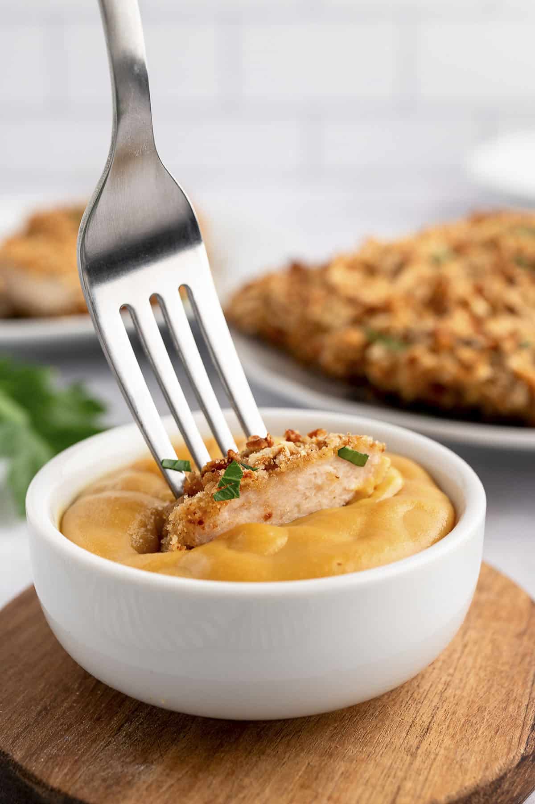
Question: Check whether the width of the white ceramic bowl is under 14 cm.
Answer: yes

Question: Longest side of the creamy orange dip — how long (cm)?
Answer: 7.6

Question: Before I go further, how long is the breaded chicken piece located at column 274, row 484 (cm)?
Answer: 4.6

